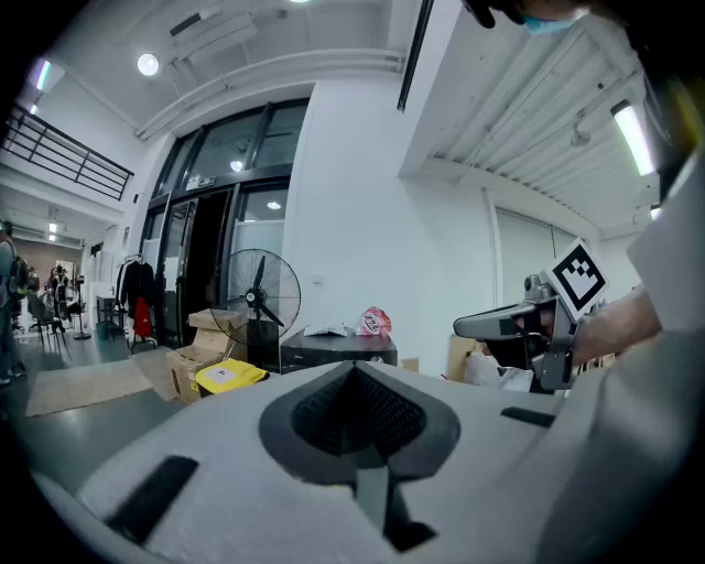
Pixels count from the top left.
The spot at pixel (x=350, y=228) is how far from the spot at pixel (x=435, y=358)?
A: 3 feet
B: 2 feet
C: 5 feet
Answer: C
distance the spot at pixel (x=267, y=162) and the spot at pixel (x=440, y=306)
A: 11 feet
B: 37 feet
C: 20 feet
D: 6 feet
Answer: A
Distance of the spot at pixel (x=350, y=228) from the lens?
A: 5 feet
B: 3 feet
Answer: A
